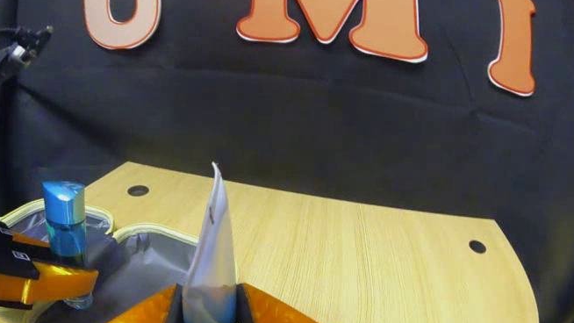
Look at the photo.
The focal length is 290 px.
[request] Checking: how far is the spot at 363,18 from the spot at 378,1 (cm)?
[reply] 5.7 cm.
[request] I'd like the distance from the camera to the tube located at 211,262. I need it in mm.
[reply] 115 mm.
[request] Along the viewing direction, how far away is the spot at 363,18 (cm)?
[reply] 47.3 cm.
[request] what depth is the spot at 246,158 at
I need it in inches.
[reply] 25.9 in.
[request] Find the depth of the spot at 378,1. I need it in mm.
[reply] 453 mm.
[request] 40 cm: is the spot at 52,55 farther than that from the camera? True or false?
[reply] True.
